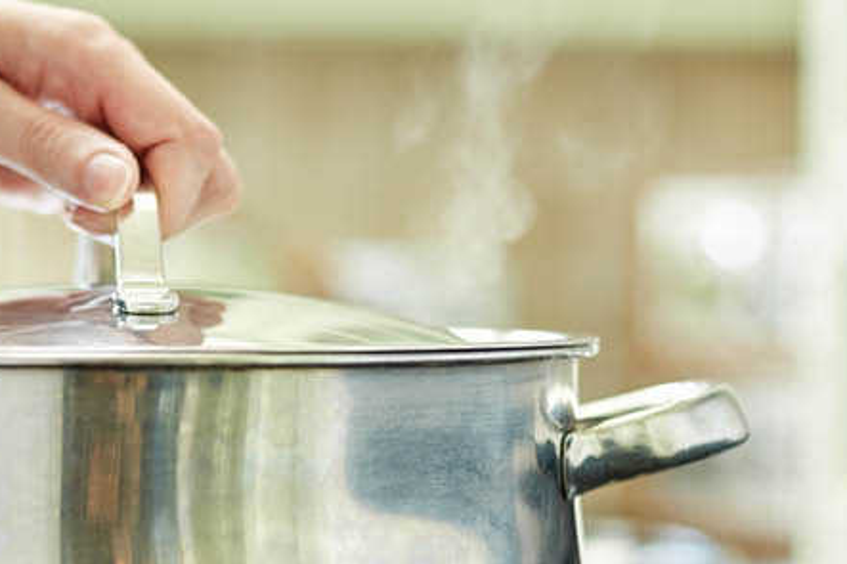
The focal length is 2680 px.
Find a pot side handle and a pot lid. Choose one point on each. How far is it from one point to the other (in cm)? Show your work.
Pot side handle: at (649, 431), depth ≈ 76.5 cm
Pot lid: at (127, 325), depth ≈ 73.1 cm
Gap across the image ≈ 14.9 cm
Depth gap = 76.5 - 73.1 = 3.4 cm
Straight-line distance = sqrt(gap across the image^2 + depth gap^2) = sqrt(14.9^2 + 3.4^2) = 15.3 cm
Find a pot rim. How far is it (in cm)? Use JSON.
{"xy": [125, 354], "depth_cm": 69.0}
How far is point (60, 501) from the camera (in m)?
0.69
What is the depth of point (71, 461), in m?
0.69
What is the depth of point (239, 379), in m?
0.69
